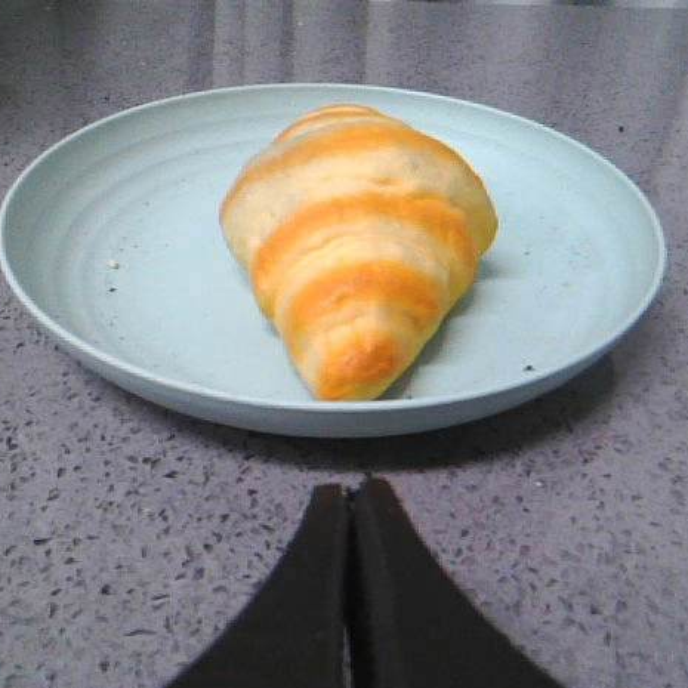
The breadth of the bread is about 0.07 m.
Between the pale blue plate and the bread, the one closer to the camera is the bread.
